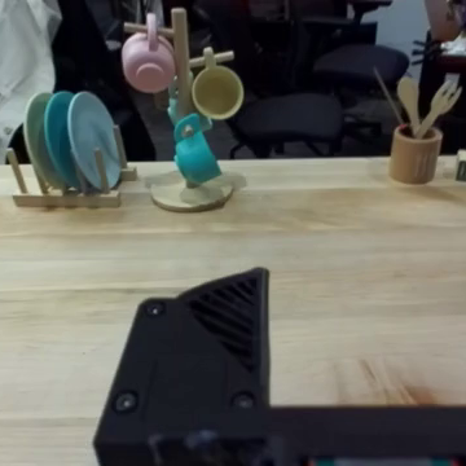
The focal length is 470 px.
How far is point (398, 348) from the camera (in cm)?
38.3
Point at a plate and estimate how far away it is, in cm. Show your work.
Location: (88, 117)
Edges: (85, 93), (100, 187)
Span in the image = √((100 - 85)² + (187 - 93)²) = 95 px
True span ≈ 11.2 cm
Distance = focal length × true span / span in the image = 470 × 11.2 / 95 = 55.4 cm
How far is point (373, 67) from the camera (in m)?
2.223
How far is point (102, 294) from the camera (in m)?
0.439
